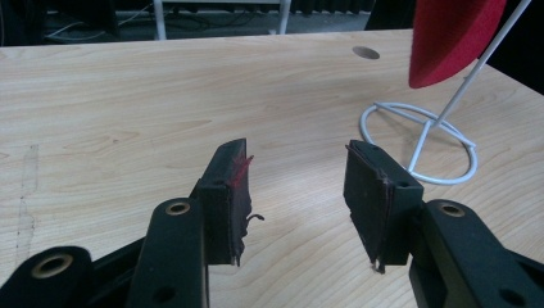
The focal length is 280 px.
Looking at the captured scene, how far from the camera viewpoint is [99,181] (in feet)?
0.735

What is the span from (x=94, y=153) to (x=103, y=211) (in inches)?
2.52

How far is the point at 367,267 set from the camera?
207 mm

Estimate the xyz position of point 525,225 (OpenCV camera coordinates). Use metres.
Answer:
(0.241, 0.067, 0.263)

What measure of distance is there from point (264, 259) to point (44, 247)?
147 mm

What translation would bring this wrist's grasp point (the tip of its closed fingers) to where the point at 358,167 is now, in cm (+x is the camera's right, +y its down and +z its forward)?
(1.9, -0.3, -2.1)

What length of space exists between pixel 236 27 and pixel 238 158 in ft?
6.698

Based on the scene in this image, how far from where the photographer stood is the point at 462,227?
6.3 centimetres

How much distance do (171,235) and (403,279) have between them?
0.202 metres

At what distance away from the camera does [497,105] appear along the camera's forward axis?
16.86 inches

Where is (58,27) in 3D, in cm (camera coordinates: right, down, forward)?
(-119.0, -70.6, 153.8)

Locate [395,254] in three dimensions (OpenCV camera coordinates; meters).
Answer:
(0.035, 0.029, 0.079)

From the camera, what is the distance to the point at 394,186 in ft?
0.241

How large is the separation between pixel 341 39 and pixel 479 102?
24.9 centimetres

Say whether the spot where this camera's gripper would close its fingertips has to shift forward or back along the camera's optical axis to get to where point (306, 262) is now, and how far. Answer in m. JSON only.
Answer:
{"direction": "forward", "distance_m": 0.089}

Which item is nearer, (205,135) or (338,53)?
(205,135)

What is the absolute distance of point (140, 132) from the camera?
269 millimetres

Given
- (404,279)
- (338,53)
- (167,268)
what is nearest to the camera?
(167,268)

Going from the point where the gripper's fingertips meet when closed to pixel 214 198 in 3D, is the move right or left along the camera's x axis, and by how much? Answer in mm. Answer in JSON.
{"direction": "left", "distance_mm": 25}

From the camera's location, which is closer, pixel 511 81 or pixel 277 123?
pixel 277 123

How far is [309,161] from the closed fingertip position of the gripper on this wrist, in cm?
16.6

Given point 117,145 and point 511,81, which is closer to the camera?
point 117,145

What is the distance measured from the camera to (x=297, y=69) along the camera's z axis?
0.405 metres

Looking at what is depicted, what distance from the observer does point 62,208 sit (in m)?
0.203

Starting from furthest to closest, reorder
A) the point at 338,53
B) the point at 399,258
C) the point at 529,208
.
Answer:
the point at 338,53 > the point at 529,208 > the point at 399,258

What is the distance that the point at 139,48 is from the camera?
380 mm

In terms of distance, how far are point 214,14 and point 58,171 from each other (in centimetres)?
207.2
